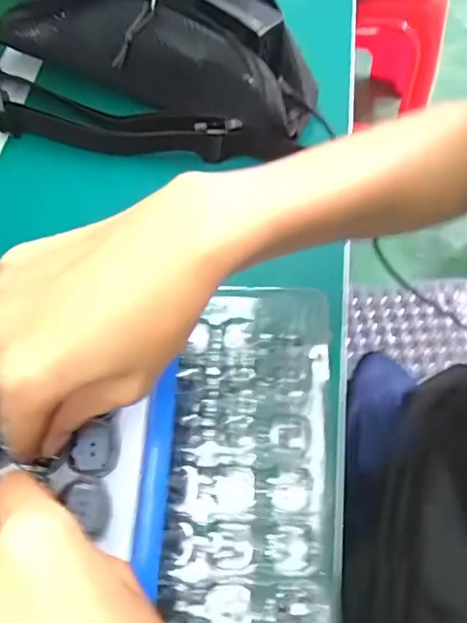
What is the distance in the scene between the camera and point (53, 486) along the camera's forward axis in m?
0.28

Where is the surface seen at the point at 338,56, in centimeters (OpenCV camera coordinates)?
(25.3, -61.6, 126.7)

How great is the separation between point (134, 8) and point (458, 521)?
47.8 centimetres

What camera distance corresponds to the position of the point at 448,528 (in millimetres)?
358

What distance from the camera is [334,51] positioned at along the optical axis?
1260 mm

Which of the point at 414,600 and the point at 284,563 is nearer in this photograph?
the point at 284,563

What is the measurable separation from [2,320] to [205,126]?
27.9cm

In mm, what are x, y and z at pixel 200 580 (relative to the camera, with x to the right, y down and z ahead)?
(-18, 153, 303)

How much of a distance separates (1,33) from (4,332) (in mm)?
385

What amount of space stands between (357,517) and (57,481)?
0.22 metres

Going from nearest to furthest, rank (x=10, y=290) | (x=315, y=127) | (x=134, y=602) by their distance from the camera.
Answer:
1. (x=134, y=602)
2. (x=10, y=290)
3. (x=315, y=127)

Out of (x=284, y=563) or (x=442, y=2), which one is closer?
(x=284, y=563)

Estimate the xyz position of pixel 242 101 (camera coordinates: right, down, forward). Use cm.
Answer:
(0.8, -17.1, 42.9)

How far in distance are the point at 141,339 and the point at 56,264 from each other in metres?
0.05

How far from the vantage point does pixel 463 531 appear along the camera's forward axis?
354 millimetres

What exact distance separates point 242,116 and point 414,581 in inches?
14.53

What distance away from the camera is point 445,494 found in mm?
366

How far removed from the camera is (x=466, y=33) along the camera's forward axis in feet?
4.93

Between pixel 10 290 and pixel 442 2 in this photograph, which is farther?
pixel 442 2

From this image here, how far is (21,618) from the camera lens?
0.17 meters

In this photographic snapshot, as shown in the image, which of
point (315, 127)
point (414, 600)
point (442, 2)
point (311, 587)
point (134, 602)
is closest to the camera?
point (134, 602)

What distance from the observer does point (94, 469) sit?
280 mm

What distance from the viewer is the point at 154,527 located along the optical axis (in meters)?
0.26
